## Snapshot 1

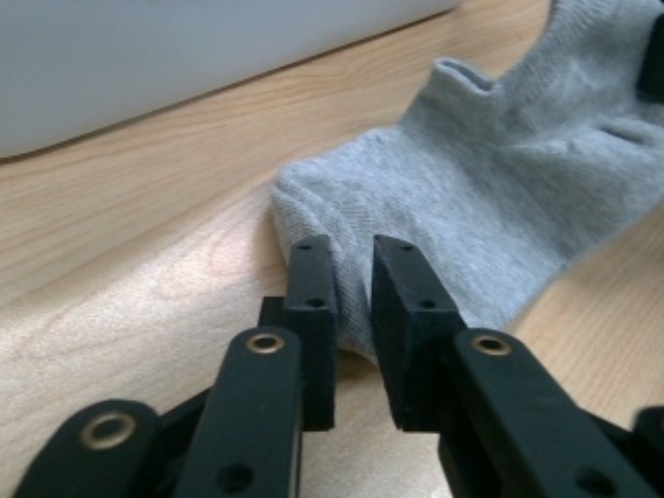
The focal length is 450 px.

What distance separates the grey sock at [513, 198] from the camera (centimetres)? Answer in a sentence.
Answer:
Relative to the camera, the grey sock at [513, 198] sits at a depth of 14.6 centimeters.
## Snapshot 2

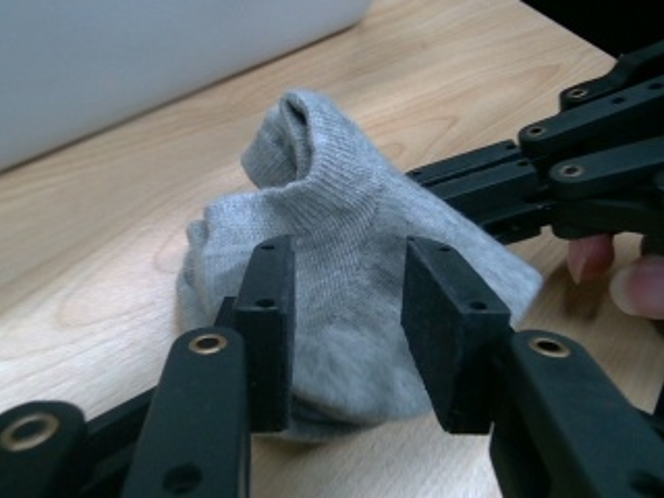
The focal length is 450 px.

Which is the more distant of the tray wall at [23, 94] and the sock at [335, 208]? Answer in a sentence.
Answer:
From the camera's viewpoint, the farther of the tray wall at [23, 94] and the sock at [335, 208] is the tray wall.
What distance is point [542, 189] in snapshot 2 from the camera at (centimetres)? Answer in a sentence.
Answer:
The camera is separated from point [542, 189] in snapshot 2 by 12.5 centimeters.
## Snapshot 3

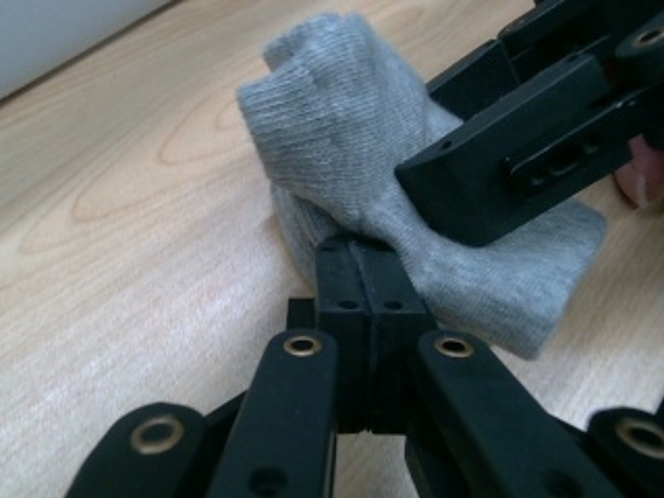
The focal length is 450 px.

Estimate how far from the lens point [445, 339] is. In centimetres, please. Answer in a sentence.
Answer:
In this image, the depth of point [445, 339] is roughly 6.7 centimeters.
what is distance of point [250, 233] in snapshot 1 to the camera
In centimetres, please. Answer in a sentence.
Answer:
The distance between the lens and point [250, 233] in snapshot 1 is 12.7 centimeters.
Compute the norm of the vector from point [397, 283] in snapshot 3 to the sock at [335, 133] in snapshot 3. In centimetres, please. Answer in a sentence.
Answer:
The Euclidean distance from point [397, 283] in snapshot 3 to the sock at [335, 133] in snapshot 3 measures 3.1 centimeters.
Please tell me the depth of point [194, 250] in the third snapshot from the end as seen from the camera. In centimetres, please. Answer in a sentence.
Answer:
From the lens, point [194, 250] in the third snapshot from the end is about 11.8 centimeters away.
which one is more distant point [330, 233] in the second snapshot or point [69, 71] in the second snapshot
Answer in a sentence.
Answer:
Seen from the camera, of point [330, 233] in the second snapshot and point [69, 71] in the second snapshot the further one is point [69, 71] in the second snapshot.
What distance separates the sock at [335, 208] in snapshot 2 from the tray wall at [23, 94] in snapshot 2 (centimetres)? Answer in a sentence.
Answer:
The vector from the sock at [335, 208] in snapshot 2 to the tray wall at [23, 94] in snapshot 2 has a length of 9.8 centimeters.
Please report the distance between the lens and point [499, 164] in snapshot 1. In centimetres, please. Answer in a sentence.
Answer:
The image puts point [499, 164] in snapshot 1 at a depth of 14.7 centimeters.
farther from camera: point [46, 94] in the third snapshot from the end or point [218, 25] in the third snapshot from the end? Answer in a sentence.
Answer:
Between point [218, 25] in the third snapshot from the end and point [46, 94] in the third snapshot from the end, the one that lies farther from the camera is point [218, 25] in the third snapshot from the end.
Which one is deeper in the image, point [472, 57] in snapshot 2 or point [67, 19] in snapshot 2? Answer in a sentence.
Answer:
Between point [67, 19] in snapshot 2 and point [472, 57] in snapshot 2, the object deeper in the scene is point [472, 57] in snapshot 2.
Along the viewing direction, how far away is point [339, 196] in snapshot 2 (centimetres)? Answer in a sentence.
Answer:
Relative to the camera, point [339, 196] in snapshot 2 sits at a depth of 9.7 centimeters.
